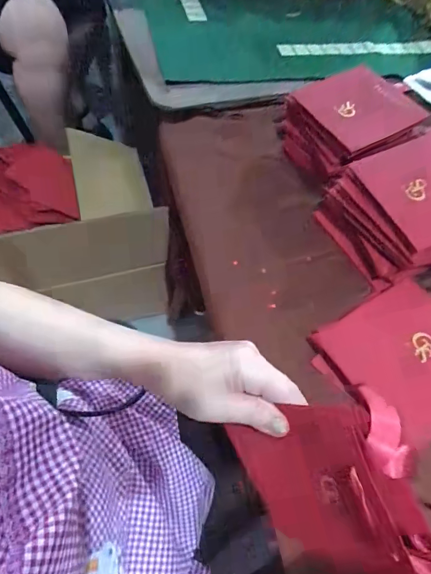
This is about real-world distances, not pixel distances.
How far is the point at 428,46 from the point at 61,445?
97.0 cm

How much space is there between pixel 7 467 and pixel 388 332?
1.244ft

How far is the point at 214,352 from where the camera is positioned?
273 millimetres

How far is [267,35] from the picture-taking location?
1063 mm

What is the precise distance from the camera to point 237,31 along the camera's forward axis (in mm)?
1050

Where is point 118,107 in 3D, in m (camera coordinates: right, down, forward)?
(-0.274, -0.492, 1.060)

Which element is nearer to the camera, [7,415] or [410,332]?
[7,415]

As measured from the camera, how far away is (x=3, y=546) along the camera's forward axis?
0.690ft

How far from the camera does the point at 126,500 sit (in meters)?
0.38

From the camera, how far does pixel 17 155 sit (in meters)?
0.79

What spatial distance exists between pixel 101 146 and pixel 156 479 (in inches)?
31.87

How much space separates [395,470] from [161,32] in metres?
1.15

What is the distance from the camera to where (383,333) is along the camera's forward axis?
0.42m

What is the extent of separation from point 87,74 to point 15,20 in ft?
0.69

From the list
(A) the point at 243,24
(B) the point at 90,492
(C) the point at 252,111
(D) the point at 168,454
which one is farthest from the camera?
(A) the point at 243,24

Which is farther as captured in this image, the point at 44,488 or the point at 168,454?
the point at 168,454

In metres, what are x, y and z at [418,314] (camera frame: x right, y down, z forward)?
(0.220, 0.032, 0.431)

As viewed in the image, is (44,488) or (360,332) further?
(360,332)

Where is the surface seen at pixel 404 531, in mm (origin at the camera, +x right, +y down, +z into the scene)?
(120, 158, 245)

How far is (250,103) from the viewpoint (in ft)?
2.11

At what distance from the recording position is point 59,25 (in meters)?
0.78

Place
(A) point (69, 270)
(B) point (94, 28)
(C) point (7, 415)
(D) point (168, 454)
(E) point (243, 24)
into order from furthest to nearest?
(E) point (243, 24)
(B) point (94, 28)
(A) point (69, 270)
(D) point (168, 454)
(C) point (7, 415)

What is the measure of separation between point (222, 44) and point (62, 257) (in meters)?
0.78
